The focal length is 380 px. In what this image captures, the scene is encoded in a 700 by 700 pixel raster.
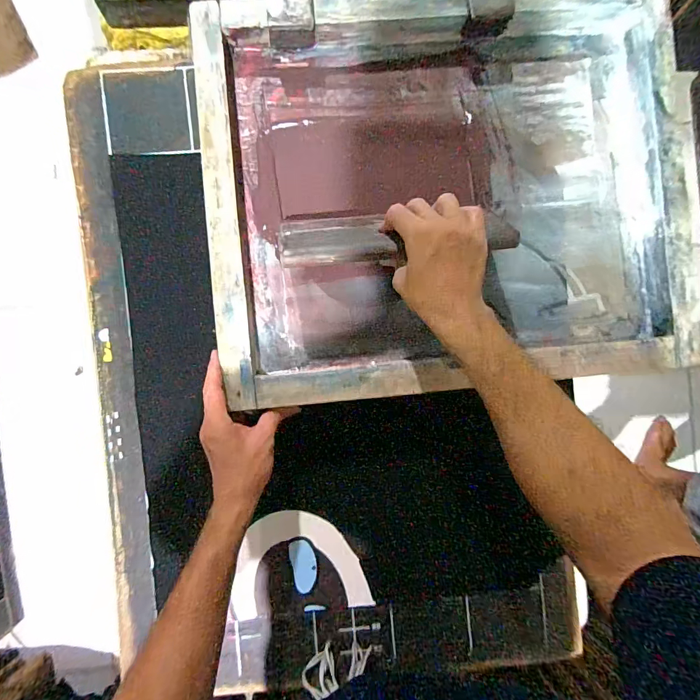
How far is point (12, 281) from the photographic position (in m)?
1.312

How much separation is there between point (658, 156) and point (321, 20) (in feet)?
1.411

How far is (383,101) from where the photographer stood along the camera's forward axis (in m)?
0.473

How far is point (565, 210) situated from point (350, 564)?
533 mm

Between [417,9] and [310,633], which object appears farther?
[310,633]

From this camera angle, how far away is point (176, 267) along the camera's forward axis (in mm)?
497

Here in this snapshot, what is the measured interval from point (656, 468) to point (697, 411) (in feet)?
1.059

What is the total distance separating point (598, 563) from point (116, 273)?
575mm

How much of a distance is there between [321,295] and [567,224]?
32.8cm

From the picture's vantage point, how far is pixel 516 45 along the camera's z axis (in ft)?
1.565

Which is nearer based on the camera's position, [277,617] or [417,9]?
[417,9]

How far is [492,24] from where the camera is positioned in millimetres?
450

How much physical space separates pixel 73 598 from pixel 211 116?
5.813 feet

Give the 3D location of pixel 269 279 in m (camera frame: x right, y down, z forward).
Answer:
(-0.099, -0.086, 0.457)

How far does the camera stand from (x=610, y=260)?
49.7 cm

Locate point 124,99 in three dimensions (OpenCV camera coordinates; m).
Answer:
(-0.279, -0.309, 0.454)

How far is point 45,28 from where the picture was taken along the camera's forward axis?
1175 mm

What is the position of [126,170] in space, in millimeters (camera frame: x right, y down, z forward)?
(-279, -223, 460)

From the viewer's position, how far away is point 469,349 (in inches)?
13.25

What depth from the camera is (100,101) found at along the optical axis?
45.1 centimetres
